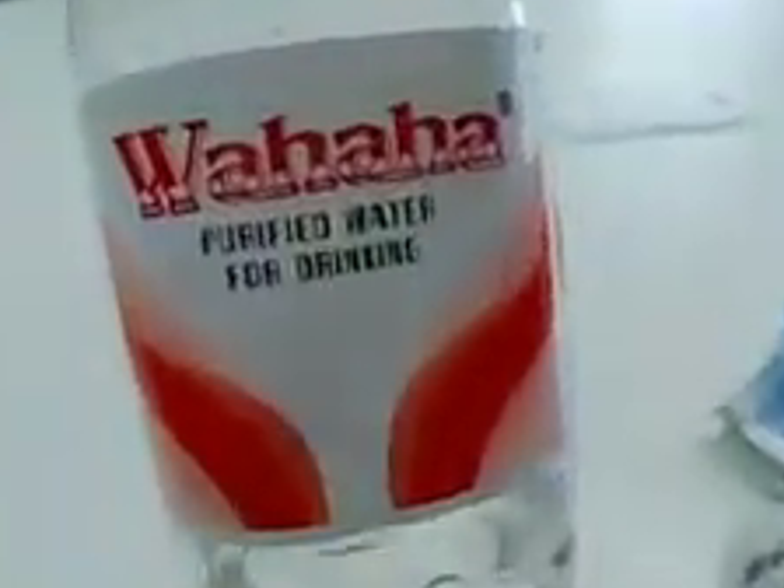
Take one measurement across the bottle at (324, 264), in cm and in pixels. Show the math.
Real size ≈ 4.4 cm
Edges: (113, 283), (549, 245)
Size in the image = √((549 - 113)² + (283 - 245)²) = 438 px
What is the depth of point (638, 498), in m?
0.221
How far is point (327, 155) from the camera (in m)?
0.063
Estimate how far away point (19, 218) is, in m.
0.374
